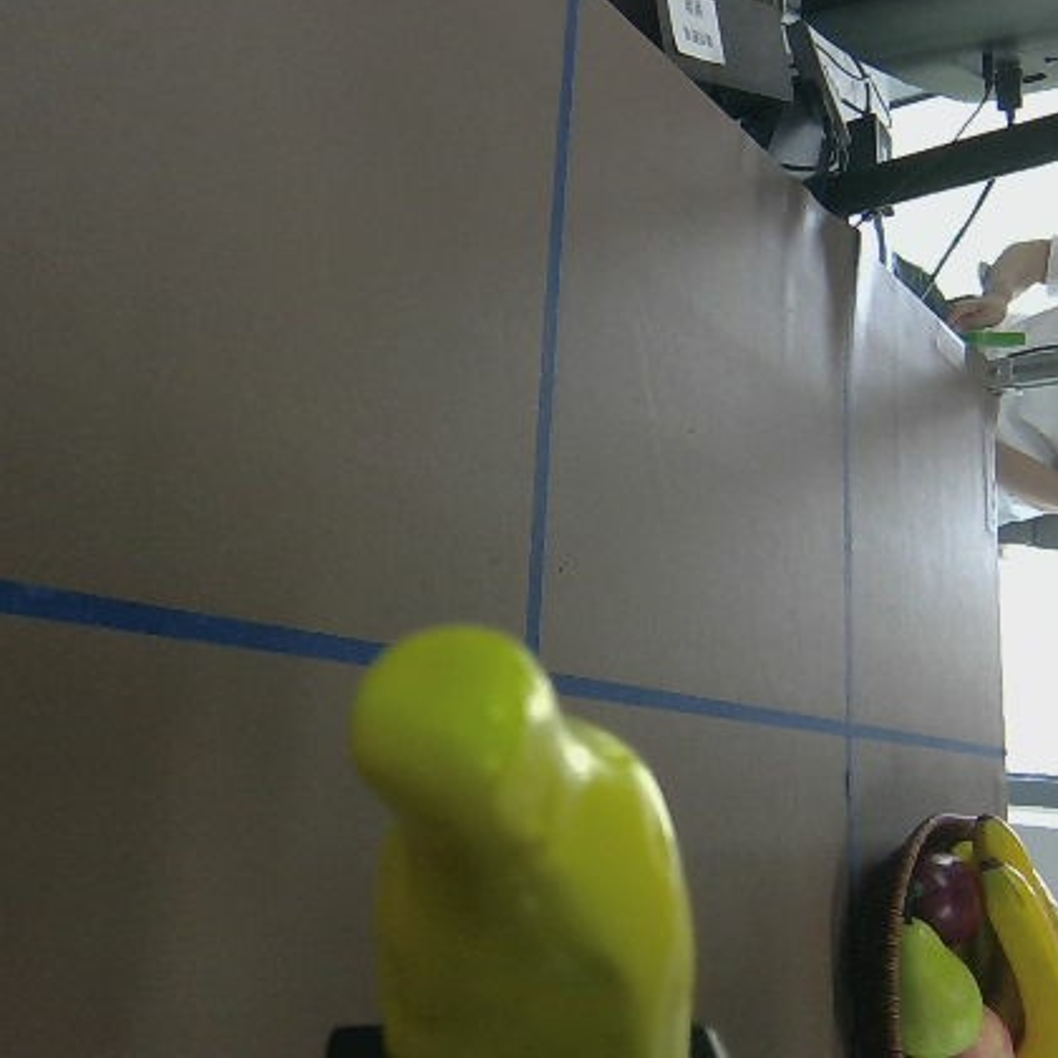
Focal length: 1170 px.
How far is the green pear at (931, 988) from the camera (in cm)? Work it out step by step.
Actual span ≈ 5.5 cm
Edges: (900, 988), (978, 988)
Apparent span = 978 - 900 = 78 px
Distance from the camera = focal length × actual span / apparent span = 1170 × 5.5 / 78 = 82.5 cm
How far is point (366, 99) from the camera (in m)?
0.515
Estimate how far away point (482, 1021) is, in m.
0.174
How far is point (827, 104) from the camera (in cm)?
109.5
